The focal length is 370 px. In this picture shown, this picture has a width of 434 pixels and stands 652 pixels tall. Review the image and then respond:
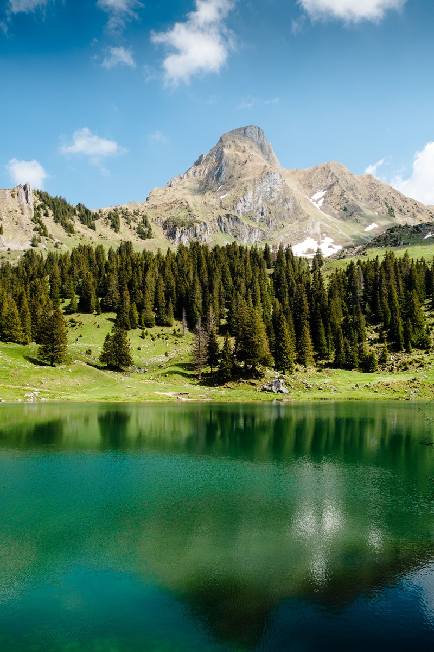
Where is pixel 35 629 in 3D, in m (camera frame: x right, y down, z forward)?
(-5.80, 9.69, 11.90)

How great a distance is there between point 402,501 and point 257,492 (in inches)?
364

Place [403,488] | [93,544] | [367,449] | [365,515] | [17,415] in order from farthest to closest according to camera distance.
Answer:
1. [17,415]
2. [367,449]
3. [403,488]
4. [365,515]
5. [93,544]

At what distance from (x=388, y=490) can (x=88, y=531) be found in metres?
19.8

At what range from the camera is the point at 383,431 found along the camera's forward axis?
46969 mm

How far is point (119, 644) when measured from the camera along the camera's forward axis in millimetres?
11172

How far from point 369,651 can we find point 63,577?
11.3 meters

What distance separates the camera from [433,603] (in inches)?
530

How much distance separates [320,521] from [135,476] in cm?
1435

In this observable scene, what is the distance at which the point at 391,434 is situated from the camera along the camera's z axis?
45.5m

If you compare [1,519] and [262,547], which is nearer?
[262,547]

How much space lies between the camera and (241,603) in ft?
43.1

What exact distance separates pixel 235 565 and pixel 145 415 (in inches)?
1685

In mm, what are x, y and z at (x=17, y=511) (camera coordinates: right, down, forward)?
(-11505, 10662, 21406)

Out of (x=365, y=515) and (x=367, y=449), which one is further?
(x=367, y=449)

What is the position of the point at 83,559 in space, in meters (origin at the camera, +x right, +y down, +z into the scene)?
(-5.83, 10.20, 16.28)

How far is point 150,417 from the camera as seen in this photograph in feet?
181

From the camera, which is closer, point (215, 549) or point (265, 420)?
point (215, 549)

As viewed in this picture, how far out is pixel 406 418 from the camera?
184 feet

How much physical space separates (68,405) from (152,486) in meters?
43.7

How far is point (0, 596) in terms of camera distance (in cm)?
1364

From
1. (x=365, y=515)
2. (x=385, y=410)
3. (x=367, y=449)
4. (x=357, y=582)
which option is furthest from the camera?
(x=385, y=410)

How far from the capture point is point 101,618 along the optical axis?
41.0 feet
